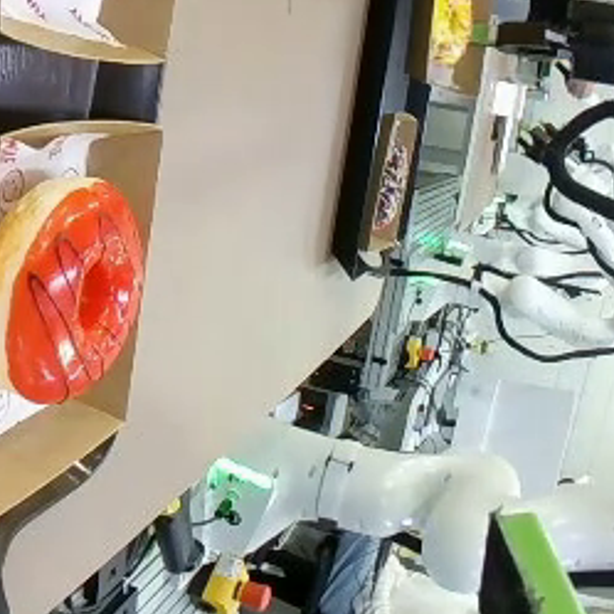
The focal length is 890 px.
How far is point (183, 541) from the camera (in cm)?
97.3
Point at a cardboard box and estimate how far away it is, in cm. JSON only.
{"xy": [8, 469], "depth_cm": 34.4}
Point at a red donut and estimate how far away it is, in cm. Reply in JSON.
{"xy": [62, 260], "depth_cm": 32.7}
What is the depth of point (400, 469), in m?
1.07
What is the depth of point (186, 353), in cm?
56.9
